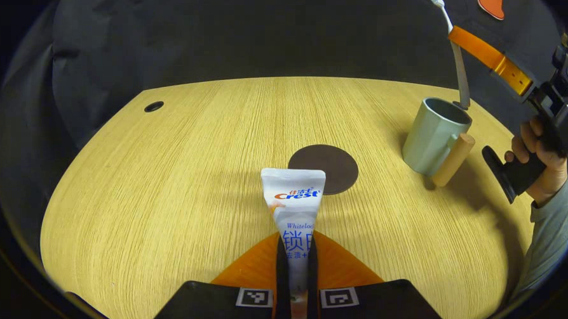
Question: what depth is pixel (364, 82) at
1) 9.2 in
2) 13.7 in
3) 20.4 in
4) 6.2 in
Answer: 3)

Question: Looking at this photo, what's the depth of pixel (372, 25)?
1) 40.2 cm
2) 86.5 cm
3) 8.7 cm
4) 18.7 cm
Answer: 1)

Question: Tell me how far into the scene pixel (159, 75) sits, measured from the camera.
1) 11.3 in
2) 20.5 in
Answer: 2)

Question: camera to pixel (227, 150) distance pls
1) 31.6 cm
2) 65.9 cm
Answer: 1)

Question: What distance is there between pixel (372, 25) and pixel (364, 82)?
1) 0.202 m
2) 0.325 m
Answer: 1)

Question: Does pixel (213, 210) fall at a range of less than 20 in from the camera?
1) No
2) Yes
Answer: 2)

